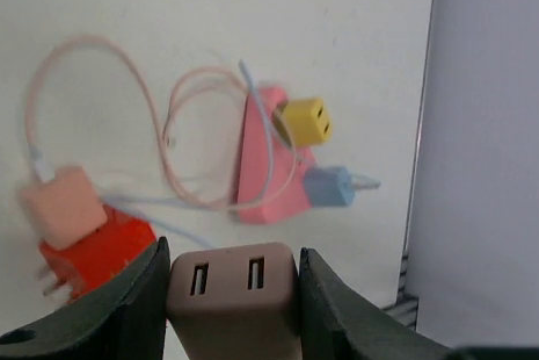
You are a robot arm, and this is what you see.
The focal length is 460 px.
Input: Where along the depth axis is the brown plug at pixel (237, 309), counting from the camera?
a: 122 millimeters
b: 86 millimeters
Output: a: 122 millimeters
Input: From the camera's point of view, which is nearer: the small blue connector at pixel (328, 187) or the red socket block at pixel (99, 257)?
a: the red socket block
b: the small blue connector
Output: a: the red socket block
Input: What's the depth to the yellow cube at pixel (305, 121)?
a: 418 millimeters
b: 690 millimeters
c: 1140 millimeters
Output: a: 418 millimeters
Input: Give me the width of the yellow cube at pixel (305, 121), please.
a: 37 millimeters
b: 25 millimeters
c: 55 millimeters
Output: c: 55 millimeters
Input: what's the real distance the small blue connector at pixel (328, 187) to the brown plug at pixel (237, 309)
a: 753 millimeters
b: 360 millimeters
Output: b: 360 millimeters
